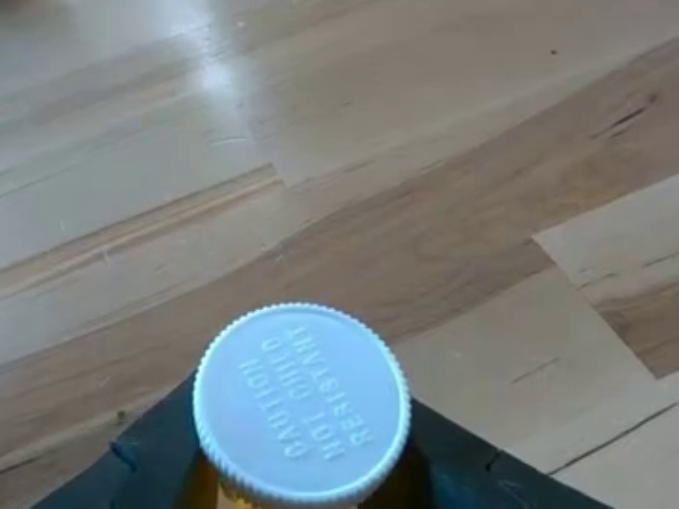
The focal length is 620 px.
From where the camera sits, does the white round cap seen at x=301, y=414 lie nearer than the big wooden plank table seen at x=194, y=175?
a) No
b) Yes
b
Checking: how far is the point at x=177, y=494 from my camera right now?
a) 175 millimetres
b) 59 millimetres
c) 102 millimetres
b
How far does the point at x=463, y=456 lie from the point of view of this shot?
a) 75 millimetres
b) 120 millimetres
a
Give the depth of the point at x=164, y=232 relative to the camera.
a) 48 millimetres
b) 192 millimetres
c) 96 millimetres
b
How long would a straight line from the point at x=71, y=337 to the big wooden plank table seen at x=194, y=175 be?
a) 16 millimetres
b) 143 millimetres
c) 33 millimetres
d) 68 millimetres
d
